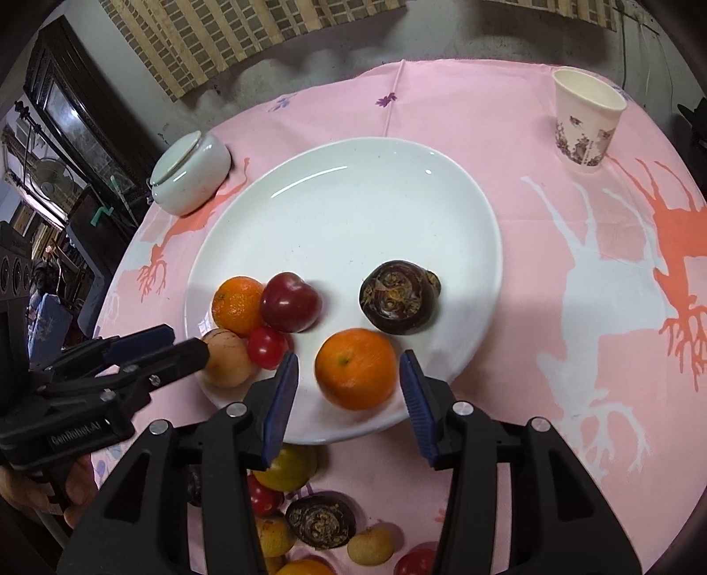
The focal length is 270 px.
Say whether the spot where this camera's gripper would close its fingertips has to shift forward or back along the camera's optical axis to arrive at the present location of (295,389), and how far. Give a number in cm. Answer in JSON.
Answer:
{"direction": "back", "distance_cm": 2.2}

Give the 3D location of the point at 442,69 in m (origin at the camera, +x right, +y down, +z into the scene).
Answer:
(0.138, -0.331, 0.292)

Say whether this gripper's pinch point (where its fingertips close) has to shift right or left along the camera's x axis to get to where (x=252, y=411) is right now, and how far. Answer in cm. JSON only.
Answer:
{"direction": "left", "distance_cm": 3.3}

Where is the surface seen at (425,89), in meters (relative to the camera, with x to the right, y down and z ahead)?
(0.099, -0.261, 0.275)

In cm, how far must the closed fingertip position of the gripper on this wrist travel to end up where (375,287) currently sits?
4.9

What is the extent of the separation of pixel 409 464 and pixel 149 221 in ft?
1.730

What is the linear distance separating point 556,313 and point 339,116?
327 mm

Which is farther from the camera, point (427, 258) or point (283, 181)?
point (283, 181)

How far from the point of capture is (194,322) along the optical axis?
20.6cm

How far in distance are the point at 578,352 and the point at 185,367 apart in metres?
0.229

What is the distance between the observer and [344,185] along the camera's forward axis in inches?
9.40

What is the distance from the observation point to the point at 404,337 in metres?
0.164

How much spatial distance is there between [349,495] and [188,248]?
0.321 m

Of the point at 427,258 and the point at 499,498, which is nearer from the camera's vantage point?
the point at 499,498

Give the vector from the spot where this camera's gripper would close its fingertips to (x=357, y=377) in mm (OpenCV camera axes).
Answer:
(2, 7, 1)

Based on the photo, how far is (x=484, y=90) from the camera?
242 mm

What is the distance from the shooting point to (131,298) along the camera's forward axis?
1.018ft

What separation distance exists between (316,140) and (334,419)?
298mm

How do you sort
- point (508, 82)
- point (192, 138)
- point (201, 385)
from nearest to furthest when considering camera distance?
point (201, 385), point (508, 82), point (192, 138)

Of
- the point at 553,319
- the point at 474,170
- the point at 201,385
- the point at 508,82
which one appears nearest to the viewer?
the point at 553,319

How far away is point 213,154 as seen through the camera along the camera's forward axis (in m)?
0.314

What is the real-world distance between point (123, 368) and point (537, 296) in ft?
0.776

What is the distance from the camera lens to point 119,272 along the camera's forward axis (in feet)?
1.163

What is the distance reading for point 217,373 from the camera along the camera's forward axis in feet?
0.502

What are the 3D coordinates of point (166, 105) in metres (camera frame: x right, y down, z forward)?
(-0.838, -0.838, 0.812)

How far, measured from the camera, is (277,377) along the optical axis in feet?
0.317

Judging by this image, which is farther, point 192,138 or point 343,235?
point 192,138
